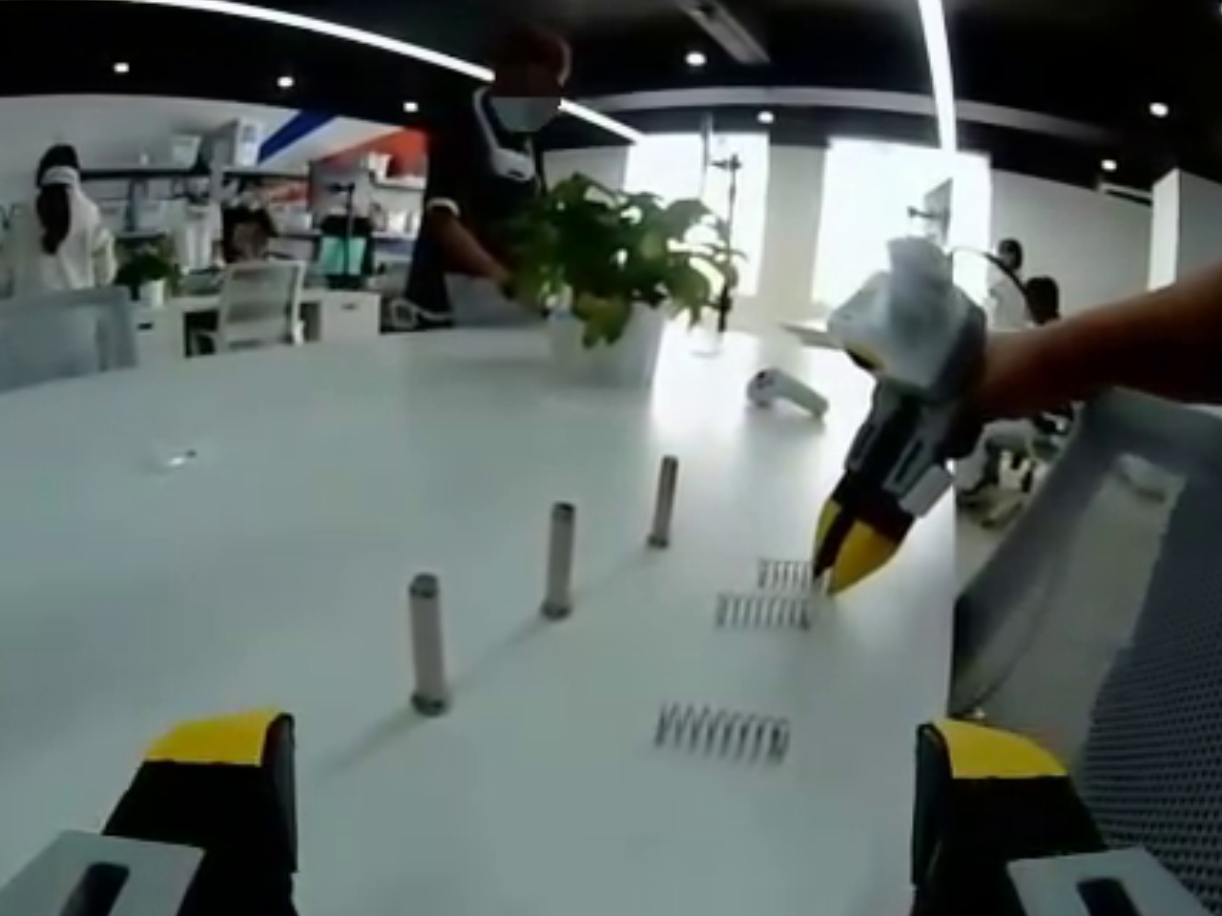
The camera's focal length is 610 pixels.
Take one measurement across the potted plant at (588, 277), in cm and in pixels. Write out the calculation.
Actual size ≈ 32.2 cm
Endpoints: (515, 261), (713, 305)
Size in pixels = √((713 − 515)² + (305 − 261)²) = 203 px
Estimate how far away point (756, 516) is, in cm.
45.6
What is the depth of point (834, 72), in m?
3.850
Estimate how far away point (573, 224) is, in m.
0.851
